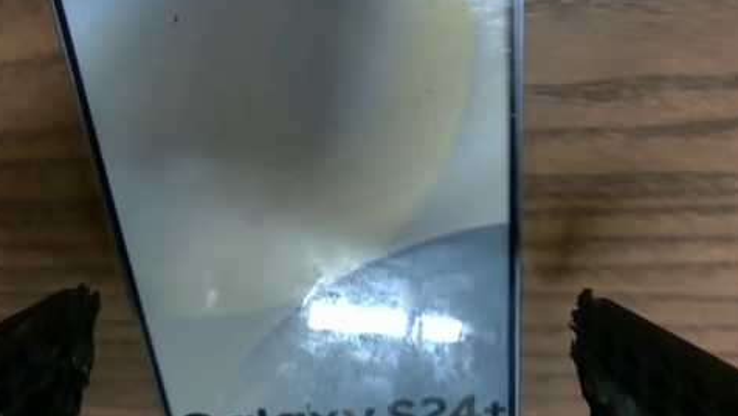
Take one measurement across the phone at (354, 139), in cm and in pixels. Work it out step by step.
Real size ≈ 7.9 cm
Edge pixels: (90, 139), (518, 139)
Size in pixels = 518 − 90 = 428 px
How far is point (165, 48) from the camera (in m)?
0.086
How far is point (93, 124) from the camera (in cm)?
9.2
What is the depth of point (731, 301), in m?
0.107
